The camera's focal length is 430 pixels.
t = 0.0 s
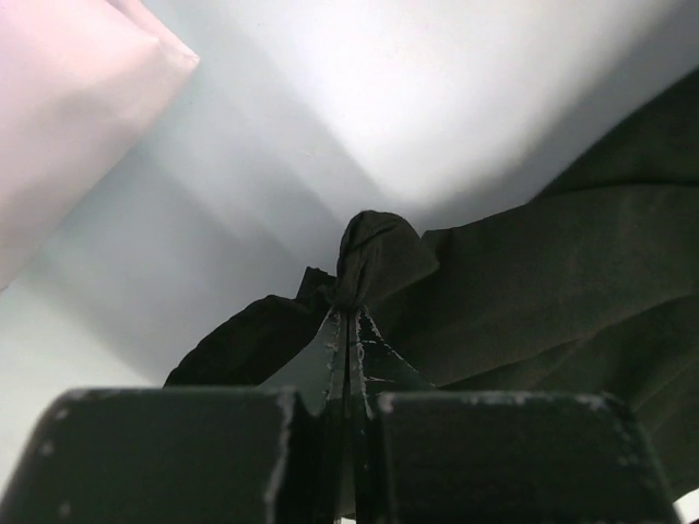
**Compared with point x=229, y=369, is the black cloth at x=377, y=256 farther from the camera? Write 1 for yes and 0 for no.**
0

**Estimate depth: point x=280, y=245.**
0.193 metres.

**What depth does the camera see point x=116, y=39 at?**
0.141 metres.

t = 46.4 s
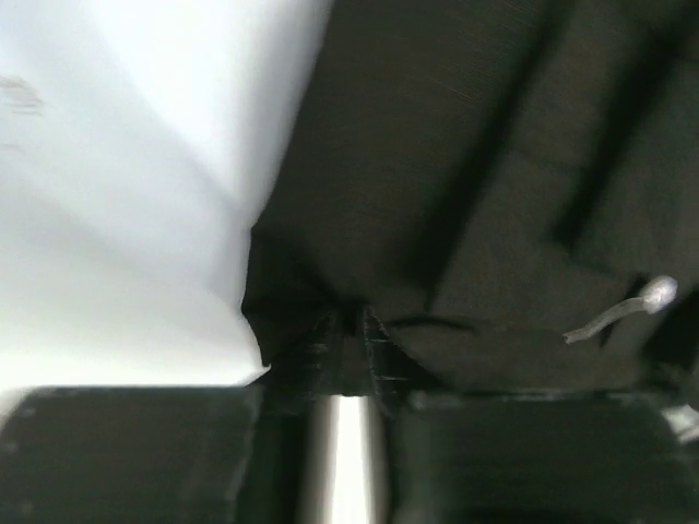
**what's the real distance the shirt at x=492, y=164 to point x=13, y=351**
0.173 metres.

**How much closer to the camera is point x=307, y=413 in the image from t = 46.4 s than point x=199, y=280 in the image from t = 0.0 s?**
0.131 metres.

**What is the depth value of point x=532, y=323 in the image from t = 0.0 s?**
0.174 metres.

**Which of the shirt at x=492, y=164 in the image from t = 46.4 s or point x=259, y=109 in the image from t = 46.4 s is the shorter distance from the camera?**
Point x=259, y=109 in the image from t = 46.4 s.

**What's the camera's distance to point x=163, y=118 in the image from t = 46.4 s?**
0.103 metres.

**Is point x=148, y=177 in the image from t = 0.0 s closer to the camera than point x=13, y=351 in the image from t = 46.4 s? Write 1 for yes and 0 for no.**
0

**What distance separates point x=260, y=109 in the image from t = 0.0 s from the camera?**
0.171 metres.

